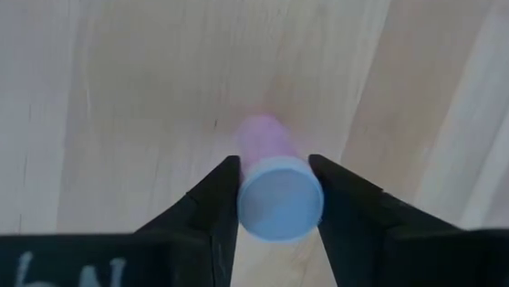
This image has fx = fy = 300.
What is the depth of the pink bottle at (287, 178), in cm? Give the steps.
True size ≈ 2.1 cm
Endpoints: (242, 178), (316, 178)
Size in the image = 316 − 242 = 74 px
Distance from the camera = focal length × true size / size in the image = 300 × 2.1 / 74 = 8.5 cm
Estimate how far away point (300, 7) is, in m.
0.14
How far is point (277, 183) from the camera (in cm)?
8.4
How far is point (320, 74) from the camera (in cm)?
14.6
